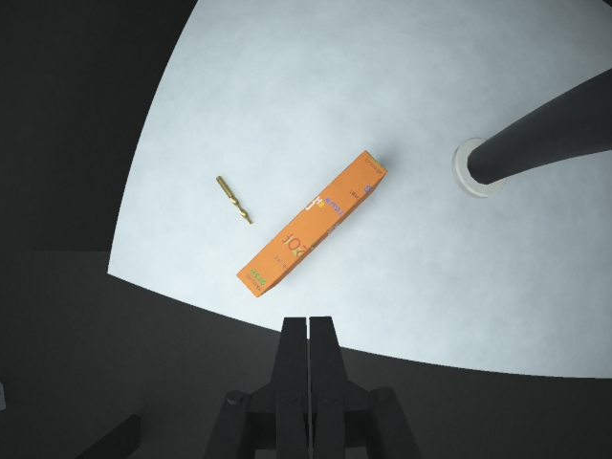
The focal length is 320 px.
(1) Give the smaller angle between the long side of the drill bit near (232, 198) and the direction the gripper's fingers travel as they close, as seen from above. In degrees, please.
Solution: 54
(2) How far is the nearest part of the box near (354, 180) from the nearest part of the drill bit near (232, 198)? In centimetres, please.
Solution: 5
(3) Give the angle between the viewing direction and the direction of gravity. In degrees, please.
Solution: 6
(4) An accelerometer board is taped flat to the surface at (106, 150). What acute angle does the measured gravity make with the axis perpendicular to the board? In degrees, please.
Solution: 90
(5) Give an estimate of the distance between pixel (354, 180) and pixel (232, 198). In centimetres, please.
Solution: 19
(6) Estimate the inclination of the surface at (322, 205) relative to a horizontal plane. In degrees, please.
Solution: 0
